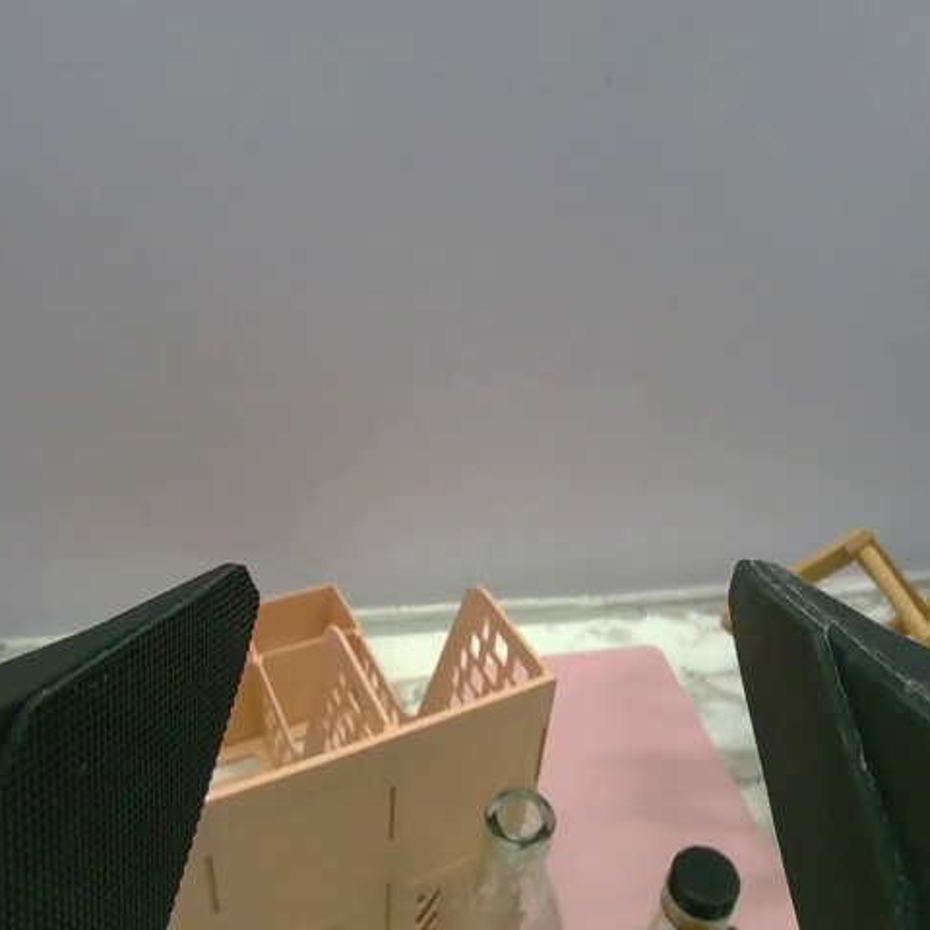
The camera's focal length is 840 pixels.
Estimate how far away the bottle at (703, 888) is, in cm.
34.3
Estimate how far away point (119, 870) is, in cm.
9.9
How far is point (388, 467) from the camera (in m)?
0.744
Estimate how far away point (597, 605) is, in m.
0.867
